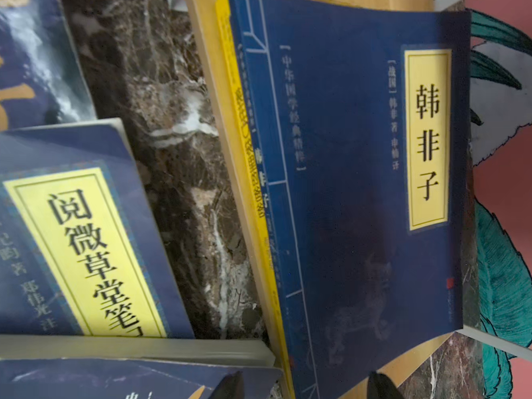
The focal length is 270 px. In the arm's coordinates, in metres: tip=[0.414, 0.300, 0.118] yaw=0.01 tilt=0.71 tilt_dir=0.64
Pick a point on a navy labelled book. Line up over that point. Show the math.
Navy labelled book: pixel (356, 80)
Where the gripper would land: (213, 309)
Error right in the image ≈ 0.047 m
Error up in the image ≈ 0.118 m
Image right, in the arm's axes = (cos(yaw), sin(yaw)) = (cos(0.01), sin(0.01)) = (1.000, 0.010)
Image up, in the arm's axes = (-sin(yaw), cos(yaw)) = (-0.010, 1.000)
Move = error right × image right + error up × image up = 0.047 × (1.000, 0.010) + 0.118 × (-0.010, 1.000) = (0.046, 0.118) m
New position = tip + move = (0.414, 0.300) + (0.046, 0.118) = (0.460, 0.418) m
Length of the move = √(0.046² + 0.118²) = 0.127 m
Lined up before moving (within 0.02 m)? 0.127 ≥ 0.02, so no
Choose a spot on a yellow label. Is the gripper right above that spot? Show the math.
Yellow label: pixel (63, 203)
Where the gripper would land: (213, 309)
Error right in the image ≈ -0.066 m
Error up in the image ≈ 0.062 m
Image right, in the arm's axes = (cos(yaw), sin(yaw)) = (cos(0.01), sin(0.01)) = (1.000, 0.010)
Image up, in the arm's axes = (-sin(yaw), cos(yaw)) = (-0.010, 1.000)
Move = error right × image right + error up × image up = -0.066 × (1.000, 0.010) + 0.062 × (-0.010, 1.000) = (-0.067, 0.061) m
New position = tip + move = (0.414, 0.300) + (-0.067, 0.061) = (0.347, 0.361) m
Length of the move = √((-0.067)² + 0.061²) = 0.091 m
Lined up (within 0.02 m)? 0.091 ≥ 0.02, so no
